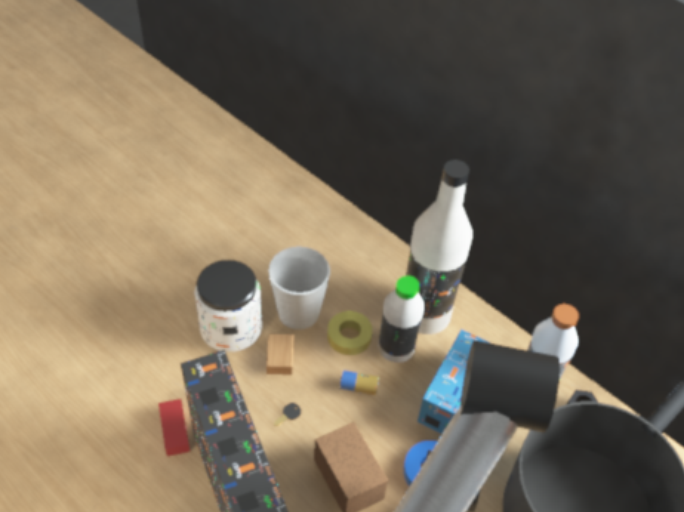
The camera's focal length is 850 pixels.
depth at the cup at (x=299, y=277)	1235 millimeters
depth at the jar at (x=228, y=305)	1118 millimeters
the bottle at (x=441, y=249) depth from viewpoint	1090 millimeters
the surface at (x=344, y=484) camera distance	1022 millimeters
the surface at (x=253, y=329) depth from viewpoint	1184 millimeters
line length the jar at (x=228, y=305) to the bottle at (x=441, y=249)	287 millimeters
